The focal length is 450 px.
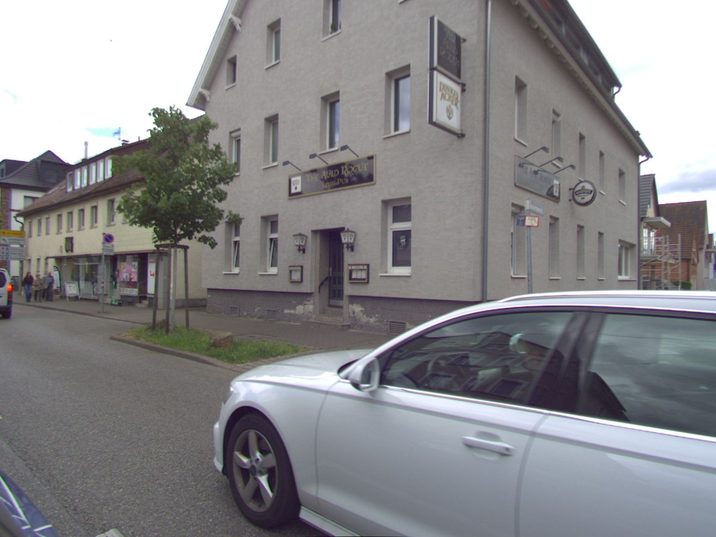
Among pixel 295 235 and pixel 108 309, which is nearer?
pixel 295 235

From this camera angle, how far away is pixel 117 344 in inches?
392

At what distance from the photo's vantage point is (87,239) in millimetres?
25701

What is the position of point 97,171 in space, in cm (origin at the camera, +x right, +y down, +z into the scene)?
(-1525, -551, 2620)

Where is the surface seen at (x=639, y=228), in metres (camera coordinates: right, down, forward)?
(14.88, -2.05, 23.50)

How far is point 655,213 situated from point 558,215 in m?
32.0

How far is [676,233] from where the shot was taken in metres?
48.6

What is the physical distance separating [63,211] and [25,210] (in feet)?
25.6

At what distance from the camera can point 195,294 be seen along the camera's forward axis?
2087 centimetres

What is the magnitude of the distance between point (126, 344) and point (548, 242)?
11.3 m

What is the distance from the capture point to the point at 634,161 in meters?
22.8

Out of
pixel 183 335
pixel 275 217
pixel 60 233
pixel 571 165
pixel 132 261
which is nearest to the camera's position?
pixel 183 335

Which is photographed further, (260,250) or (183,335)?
(260,250)

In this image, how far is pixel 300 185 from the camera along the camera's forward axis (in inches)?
522

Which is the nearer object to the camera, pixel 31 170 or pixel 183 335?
pixel 183 335

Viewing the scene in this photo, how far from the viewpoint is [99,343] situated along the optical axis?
10059mm

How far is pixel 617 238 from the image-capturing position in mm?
19619

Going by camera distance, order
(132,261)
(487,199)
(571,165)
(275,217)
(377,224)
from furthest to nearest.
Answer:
1. (132,261)
2. (275,217)
3. (571,165)
4. (377,224)
5. (487,199)

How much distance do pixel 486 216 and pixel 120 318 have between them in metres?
13.5

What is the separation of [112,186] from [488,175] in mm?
19650

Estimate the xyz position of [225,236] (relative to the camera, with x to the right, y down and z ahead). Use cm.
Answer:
(-476, -111, 1609)

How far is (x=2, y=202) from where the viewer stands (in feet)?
130

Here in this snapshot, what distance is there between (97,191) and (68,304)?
610 cm
